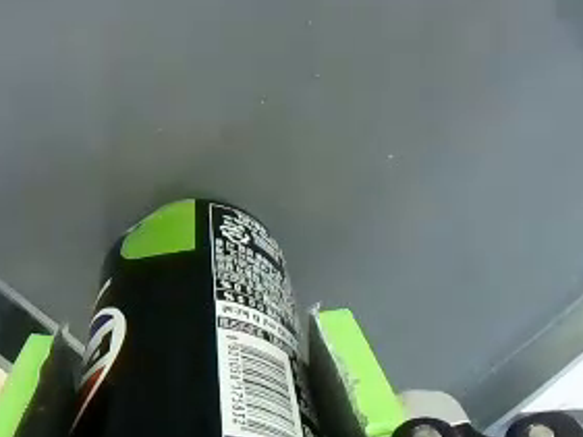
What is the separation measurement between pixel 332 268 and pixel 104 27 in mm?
99

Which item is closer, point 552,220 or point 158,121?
point 158,121

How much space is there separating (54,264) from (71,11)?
75 mm

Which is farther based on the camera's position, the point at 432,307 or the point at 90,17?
the point at 432,307

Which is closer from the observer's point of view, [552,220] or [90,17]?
[90,17]

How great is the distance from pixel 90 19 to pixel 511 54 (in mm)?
118

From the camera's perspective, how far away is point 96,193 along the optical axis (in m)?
0.203

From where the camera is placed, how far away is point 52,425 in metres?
0.124

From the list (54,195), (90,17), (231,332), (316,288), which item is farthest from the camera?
(316,288)

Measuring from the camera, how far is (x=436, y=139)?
0.216 m

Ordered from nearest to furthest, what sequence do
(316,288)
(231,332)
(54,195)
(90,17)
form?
(231,332) < (90,17) < (54,195) < (316,288)

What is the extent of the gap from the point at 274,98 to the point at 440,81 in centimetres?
4.8

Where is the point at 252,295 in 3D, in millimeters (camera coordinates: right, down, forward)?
(-8, 16, 160)

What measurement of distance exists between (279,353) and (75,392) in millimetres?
40

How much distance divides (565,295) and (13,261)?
0.605 ft

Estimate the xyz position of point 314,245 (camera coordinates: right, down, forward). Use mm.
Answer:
(7, 8, 224)

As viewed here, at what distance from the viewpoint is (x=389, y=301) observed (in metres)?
0.240

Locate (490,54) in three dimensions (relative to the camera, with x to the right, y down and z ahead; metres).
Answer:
(0.058, -0.045, 0.207)

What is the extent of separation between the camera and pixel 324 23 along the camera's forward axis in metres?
0.193

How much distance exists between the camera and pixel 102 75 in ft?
0.615

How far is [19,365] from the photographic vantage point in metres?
0.128

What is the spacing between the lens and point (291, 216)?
0.716 ft

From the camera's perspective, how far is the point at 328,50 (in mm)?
197
